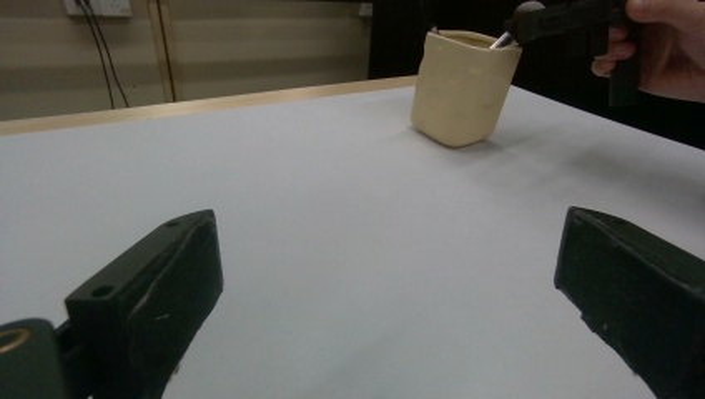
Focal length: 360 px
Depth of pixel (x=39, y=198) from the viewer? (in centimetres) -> 26 centimetres
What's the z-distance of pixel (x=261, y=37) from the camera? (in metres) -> 1.50 metres
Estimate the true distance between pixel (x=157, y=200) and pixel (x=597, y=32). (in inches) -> 16 inches
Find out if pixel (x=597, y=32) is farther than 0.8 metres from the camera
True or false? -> false
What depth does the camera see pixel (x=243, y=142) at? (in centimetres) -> 36 centimetres
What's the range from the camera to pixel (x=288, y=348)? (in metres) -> 0.18 metres
